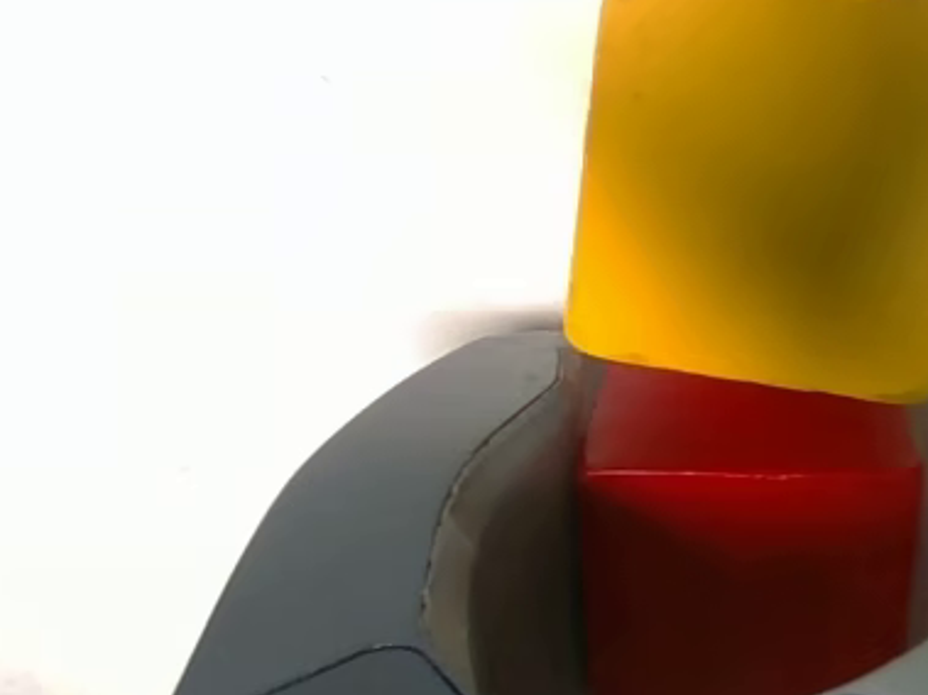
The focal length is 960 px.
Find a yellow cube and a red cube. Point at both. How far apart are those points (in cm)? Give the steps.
Yellow cube: pixel (797, 172), depth: about 9.4 cm
Red cube: pixel (748, 539), depth: about 10.8 cm
Difference across the image: about 3.8 cm
Depth difference = 10.8 - 9.4 = 1.4 cm
Straight-line distance = sqrt(difference across the image^2 + depth difference^2) = sqrt(3.8^2 + 1.4^2) = 4.0 cm
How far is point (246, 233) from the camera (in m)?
0.146
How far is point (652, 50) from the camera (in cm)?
9.1
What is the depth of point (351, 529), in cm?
8.7
